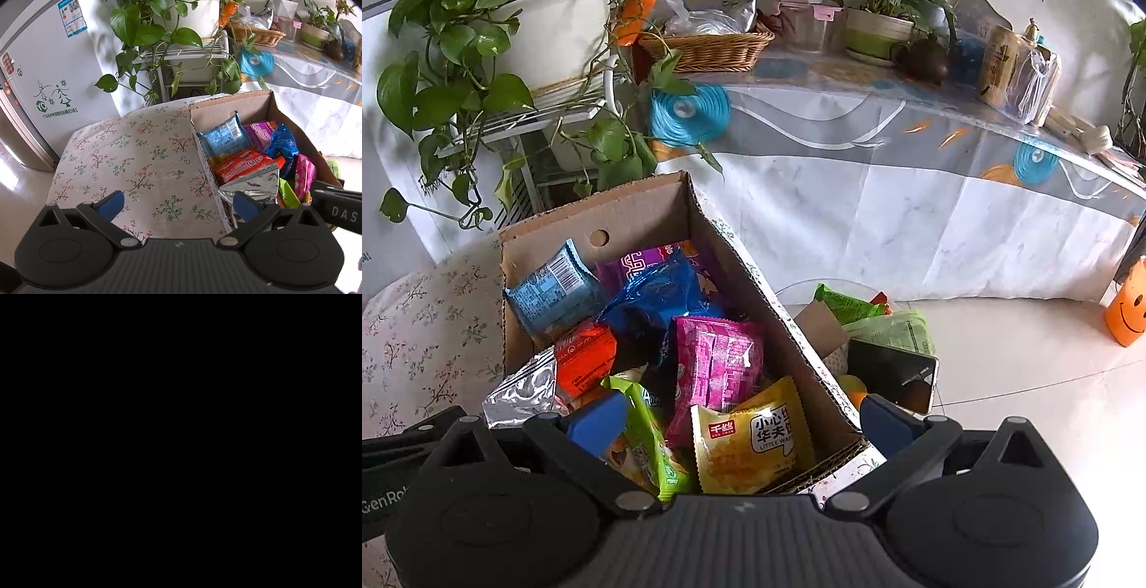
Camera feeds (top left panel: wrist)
[request] How far does the camera sit from the floral tablecloth seen at (135,154)? I need it in m.
[reply] Around 0.368 m
[request] Depth check: is the spot at pixel (245,237) in front of the cardboard box seen at (236,106) from the camera's point of view?
[reply] Yes
[request] From the camera, how far is the spot at pixel (222,132)? I need it in m.
[reply] Around 0.275 m
